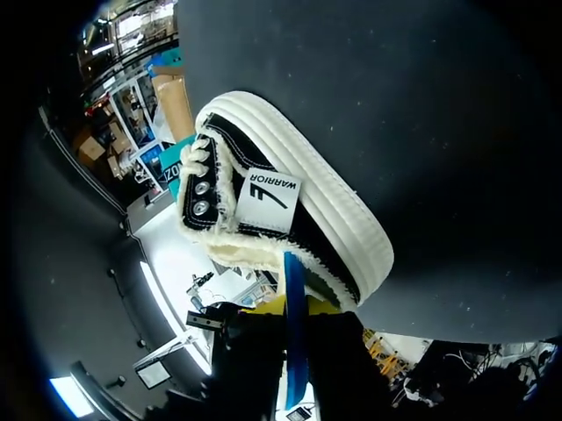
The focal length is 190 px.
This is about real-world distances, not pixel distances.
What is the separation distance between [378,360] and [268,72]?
3523mm

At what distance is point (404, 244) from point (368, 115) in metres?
0.078

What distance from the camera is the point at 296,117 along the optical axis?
0.116 meters

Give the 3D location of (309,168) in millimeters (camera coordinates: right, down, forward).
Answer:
(11, -37, 120)

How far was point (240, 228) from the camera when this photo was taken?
0.374ft

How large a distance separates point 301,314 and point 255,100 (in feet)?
0.550

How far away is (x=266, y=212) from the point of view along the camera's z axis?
11.6cm

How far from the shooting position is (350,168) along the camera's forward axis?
10.6 cm

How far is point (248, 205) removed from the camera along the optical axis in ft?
0.386

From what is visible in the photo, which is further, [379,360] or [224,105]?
[379,360]

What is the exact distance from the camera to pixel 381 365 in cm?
208.7

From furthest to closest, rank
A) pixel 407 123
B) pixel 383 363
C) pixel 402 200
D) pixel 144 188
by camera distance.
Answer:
pixel 144 188 → pixel 383 363 → pixel 402 200 → pixel 407 123

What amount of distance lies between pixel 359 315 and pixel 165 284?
3910mm

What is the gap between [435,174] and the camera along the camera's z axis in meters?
0.062

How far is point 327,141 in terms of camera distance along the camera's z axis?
10.8cm

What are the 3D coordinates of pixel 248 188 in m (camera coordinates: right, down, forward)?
(-0.030, -0.024, 0.120)

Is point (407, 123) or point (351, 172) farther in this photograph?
point (351, 172)

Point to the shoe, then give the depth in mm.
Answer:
[290, 210], 114 mm
